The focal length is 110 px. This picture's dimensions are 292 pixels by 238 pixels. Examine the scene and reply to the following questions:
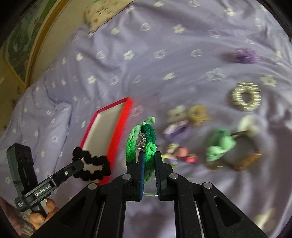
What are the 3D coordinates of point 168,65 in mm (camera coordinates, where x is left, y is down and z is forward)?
(-69, -207, 350)

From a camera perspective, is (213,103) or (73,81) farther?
(73,81)

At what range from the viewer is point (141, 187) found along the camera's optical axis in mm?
74

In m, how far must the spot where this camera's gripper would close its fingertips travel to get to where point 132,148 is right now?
0.023

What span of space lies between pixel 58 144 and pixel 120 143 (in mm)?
580

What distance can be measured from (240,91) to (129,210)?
1.009ft

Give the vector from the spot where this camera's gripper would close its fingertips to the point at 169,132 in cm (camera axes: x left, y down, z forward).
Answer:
(-3.6, -2.5, 7.3)

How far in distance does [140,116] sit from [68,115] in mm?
663

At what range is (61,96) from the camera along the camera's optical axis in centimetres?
64.4

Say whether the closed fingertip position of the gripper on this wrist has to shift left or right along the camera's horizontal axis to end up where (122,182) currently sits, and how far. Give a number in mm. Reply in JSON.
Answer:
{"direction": "left", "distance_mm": 20}

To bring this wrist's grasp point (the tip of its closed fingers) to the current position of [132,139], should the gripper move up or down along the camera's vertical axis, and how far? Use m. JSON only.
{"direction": "up", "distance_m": 0.019}

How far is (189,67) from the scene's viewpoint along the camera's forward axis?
288mm

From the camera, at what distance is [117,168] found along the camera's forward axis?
24.5 centimetres

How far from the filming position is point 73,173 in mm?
149

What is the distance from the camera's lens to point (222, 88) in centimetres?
19.1

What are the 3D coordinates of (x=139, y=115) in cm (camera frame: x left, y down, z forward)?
(2.6, -2.9, 31.8)

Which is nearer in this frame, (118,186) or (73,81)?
(118,186)

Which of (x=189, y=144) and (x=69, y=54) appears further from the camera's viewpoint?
(x=69, y=54)

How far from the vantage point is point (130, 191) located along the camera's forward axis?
0.228 ft

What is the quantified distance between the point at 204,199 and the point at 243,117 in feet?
0.522

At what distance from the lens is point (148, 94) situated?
0.335 metres

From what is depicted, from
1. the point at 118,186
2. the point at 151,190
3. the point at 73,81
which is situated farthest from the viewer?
the point at 73,81

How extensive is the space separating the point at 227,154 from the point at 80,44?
27.69 inches

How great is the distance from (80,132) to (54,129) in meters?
0.277

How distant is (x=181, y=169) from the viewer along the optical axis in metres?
0.163

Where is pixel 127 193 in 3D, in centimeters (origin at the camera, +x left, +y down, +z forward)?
(1.5, 4.8, 6.8)

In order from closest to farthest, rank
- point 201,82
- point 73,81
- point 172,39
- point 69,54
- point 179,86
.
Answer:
1. point 201,82
2. point 179,86
3. point 172,39
4. point 69,54
5. point 73,81
